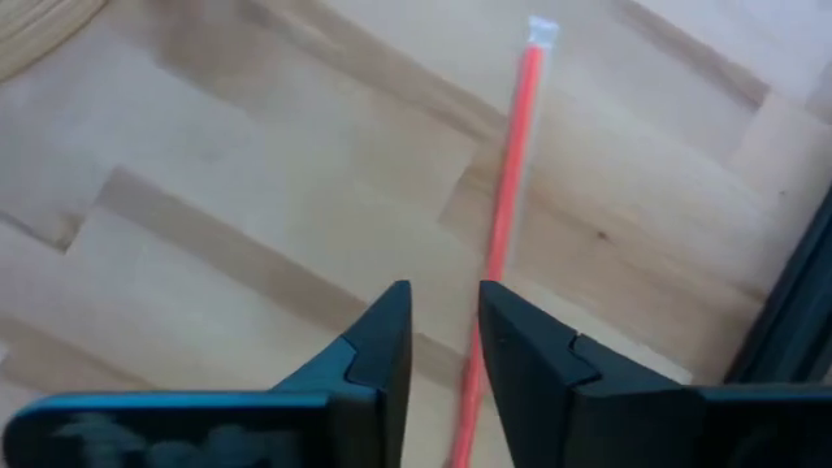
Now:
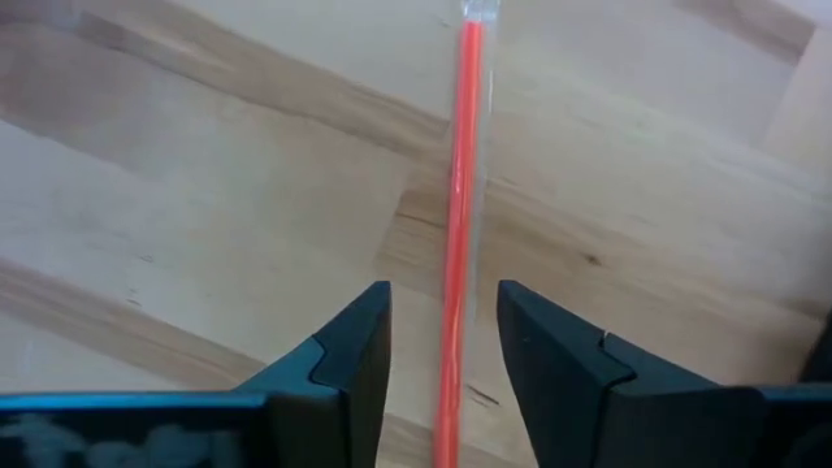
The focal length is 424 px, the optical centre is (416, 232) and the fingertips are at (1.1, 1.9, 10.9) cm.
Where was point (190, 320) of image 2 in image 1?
[284, 246]
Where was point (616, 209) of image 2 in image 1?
[623, 200]
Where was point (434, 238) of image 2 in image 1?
[487, 205]
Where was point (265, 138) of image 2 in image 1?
[367, 110]
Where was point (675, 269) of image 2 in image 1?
[662, 252]
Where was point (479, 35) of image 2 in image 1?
[538, 58]
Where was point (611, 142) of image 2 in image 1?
[623, 149]
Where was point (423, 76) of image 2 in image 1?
[492, 78]
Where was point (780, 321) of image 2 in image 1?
[734, 303]
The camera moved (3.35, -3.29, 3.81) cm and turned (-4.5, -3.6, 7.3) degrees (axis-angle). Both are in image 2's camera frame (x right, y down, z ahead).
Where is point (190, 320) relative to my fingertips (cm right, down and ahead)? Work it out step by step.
Match in image 1: (284, 246)
Lens distortion: small
Without the rotation = (284, 246) rotated by (4.5, 3.6, -7.3) degrees = (313, 227)
Shift in x = 313 - 190 = 123 px
Pixels from centre = 313 - 416 = -103 px
Depth = (focal length × move right - pixels from centre × move ahead) / shift = (424 × 3.35 - (-103) × 3.81) / 123 = (1420.4 - (-392.43)) / 123 = 1812.83 / 123 = 14.7 cm
Right of the camera = (x - centre x) × depth / focal length = (190 - 416) × 14.7 / 424 = -7.8 cm
Down from the camera = (y - centre y) × depth / focal length = (320 - 232) × 14.7 / 424 = 3.1 cm
Offset = (right, down, depth) - fingertips = (-7.8, 3.1, 14.7) - (1.1, 1.9, 10.9) = (-8.9, 1.2, 3.8) cm
Between the fingers? no
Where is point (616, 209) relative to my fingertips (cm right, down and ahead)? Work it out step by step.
Match in image 1: (623, 200)
Lens distortion: small
Without the rotation = (623, 200) rotated by (4.5, 3.6, -7.3) degrees = (651, 136)
Shift in y = 136 - 209 = -73 px
Pixels from centre = 136 - 232 = -96 px
Depth = (focal length × move down - pixels from centre × move ahead) / shift = (424 × (-3.29) - (-96) × 3.81) / (-73) = (-1394.96 - (-365.76)) / (-73) = -1029.2 / (-73) = 14.1 cm
Right of the camera = (x - centre x) × depth / focal length = (616 - 416) × 14.1 / 424 = 6.7 cm
Down from the camera = (y - centre y) × depth / focal length = (209 - 232) × 14.1 / 424 = -0.8 cm
Offset = (right, down, depth) - fingertips = (6.7, -0.8, 14.1) - (1.1, 1.9, 10.9) = (5.6, -2.7, 3.2) cm
Between the fingers? no
